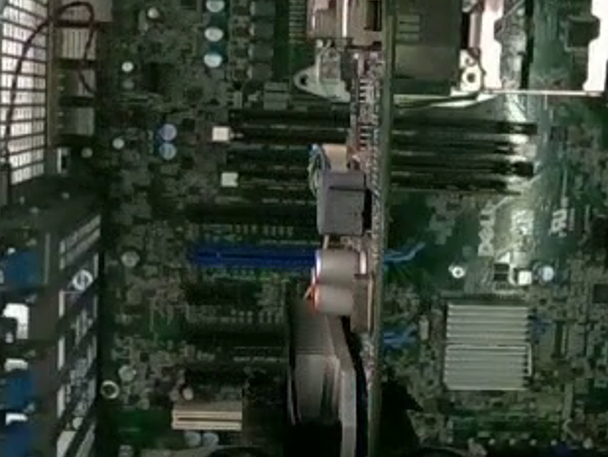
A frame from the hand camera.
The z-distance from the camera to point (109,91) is 14.6in.
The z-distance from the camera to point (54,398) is 11.9in.
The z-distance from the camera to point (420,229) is 15.5in.
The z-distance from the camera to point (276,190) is 15.1in.
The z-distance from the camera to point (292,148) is 15.0in.
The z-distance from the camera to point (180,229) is 15.2in.
